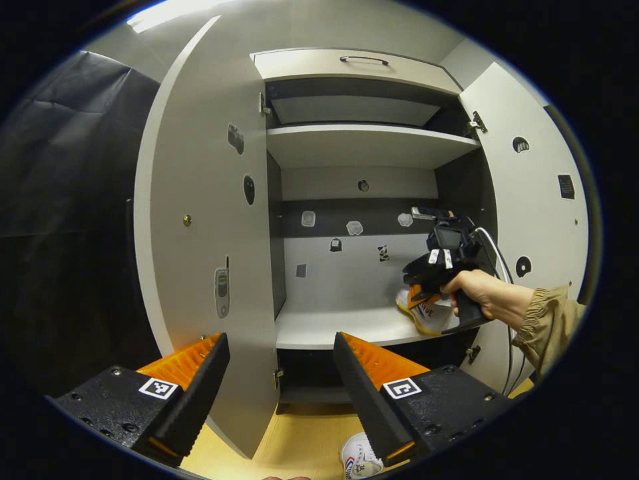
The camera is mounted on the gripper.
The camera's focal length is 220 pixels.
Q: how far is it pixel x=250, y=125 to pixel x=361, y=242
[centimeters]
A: Roughly 45.1 cm.
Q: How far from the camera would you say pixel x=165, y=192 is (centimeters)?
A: Roughly 10.4 cm.
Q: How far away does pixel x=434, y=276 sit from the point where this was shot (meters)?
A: Roughly 0.296 m.
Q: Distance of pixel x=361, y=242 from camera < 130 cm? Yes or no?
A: Yes.
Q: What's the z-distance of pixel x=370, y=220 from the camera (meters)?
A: Roughly 0.594 m.
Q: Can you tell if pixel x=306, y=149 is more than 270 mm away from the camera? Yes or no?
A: Yes.
